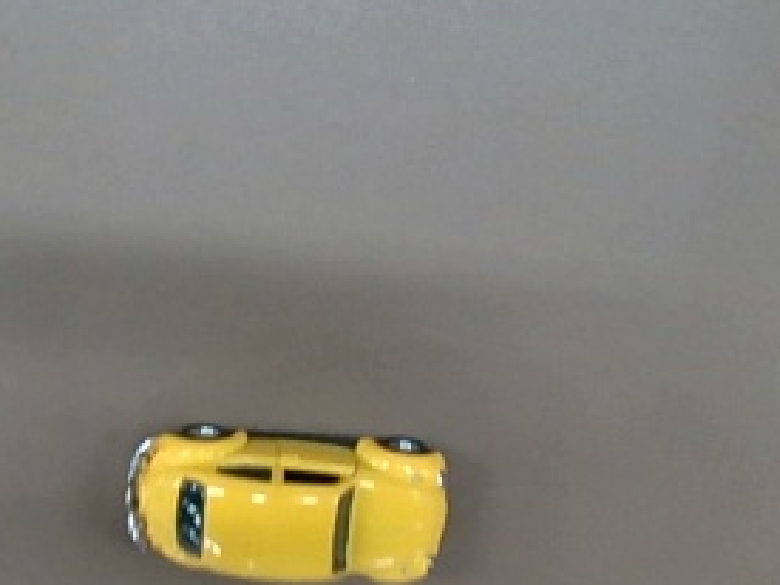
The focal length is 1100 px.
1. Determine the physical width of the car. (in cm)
5.0 cm.
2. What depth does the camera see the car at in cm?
35.8 cm.
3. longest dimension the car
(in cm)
10.9 cm.
